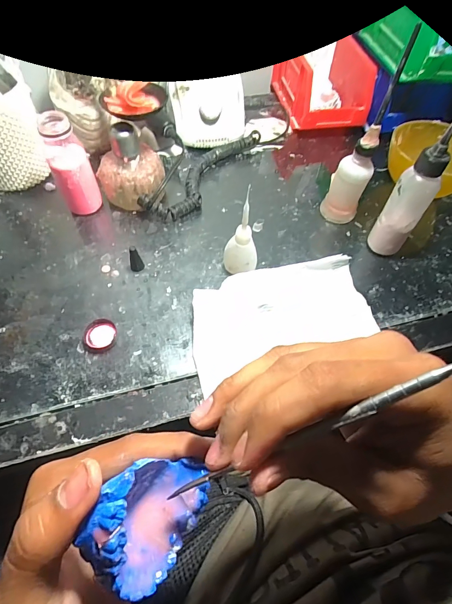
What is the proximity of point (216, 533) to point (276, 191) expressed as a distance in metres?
0.39

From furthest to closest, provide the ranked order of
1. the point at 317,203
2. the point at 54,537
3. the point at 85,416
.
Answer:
the point at 317,203
the point at 85,416
the point at 54,537

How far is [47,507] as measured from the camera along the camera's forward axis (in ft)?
0.43

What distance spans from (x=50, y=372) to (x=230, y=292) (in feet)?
0.60

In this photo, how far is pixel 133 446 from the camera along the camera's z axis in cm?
17.8

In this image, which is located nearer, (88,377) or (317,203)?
(88,377)

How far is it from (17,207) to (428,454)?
470mm

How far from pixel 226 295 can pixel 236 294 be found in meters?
0.01

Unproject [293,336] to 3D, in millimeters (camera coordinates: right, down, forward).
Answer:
(69, 35, 351)

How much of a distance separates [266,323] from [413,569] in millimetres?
215

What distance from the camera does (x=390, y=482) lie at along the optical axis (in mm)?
145

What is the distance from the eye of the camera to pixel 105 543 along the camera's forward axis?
0.440 feet

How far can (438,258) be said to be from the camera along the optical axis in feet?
1.30

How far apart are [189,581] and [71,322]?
0.800 ft

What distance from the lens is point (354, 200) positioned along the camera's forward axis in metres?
0.40

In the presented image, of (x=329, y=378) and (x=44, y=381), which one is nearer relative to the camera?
(x=329, y=378)

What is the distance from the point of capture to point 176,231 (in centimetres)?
40.8

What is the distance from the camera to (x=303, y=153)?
499 mm

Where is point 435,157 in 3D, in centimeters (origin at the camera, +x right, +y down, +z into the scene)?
(18.8, -12.9, 30.6)

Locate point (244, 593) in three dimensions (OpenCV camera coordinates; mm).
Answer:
(13, 207, 243)

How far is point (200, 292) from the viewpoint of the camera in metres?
0.33

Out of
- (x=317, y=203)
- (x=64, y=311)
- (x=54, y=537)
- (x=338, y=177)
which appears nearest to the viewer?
(x=54, y=537)

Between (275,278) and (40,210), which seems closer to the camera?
(275,278)
